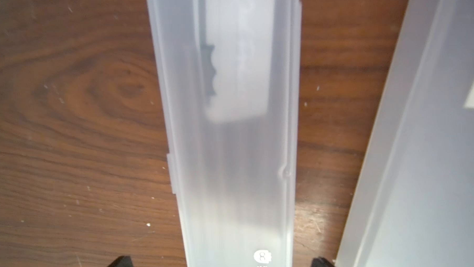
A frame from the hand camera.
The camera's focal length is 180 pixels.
the rounded frosted translucent plastic case at pixel (229, 126) forward distance from tips along the tool axis (m) = 0.052
planar TCP move to the rounded frosted translucent plastic case at pixel (229, 126) (m; positive means left and up) = -0.004, 0.052
